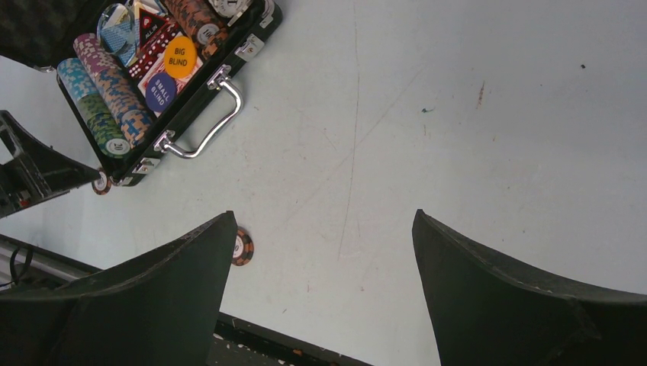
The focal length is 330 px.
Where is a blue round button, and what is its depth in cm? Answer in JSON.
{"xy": [160, 88], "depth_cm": 39.1}
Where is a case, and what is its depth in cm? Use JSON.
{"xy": [41, 23], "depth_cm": 41.9}
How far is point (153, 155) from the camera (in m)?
0.404
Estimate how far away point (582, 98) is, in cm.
26.0
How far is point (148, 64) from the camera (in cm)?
40.2
